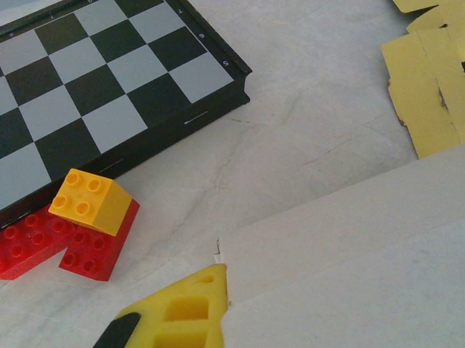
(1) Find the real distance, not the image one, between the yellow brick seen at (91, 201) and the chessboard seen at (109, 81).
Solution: 0.113 metres.
